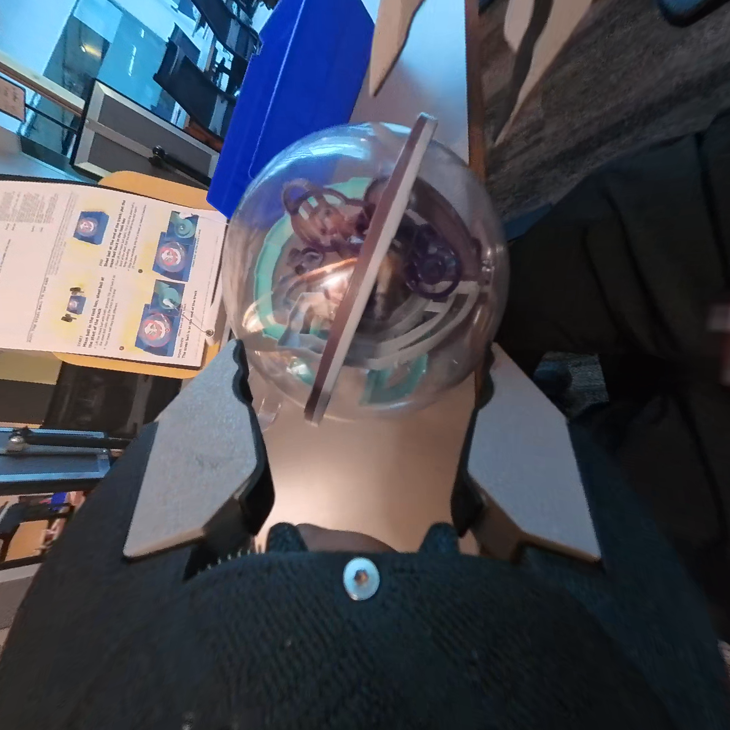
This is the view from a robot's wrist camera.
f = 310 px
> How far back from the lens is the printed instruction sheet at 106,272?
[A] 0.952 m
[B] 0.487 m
[B] 0.487 m
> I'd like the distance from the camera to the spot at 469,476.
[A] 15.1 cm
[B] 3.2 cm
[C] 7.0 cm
[C] 7.0 cm
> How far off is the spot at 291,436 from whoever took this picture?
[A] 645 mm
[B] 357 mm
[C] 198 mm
[B] 357 mm
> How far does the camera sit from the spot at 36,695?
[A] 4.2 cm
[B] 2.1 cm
[A] 4.2 cm
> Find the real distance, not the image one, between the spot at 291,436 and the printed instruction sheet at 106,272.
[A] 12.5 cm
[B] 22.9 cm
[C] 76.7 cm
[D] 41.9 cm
[D] 41.9 cm
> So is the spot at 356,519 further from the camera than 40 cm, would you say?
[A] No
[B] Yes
[A] No
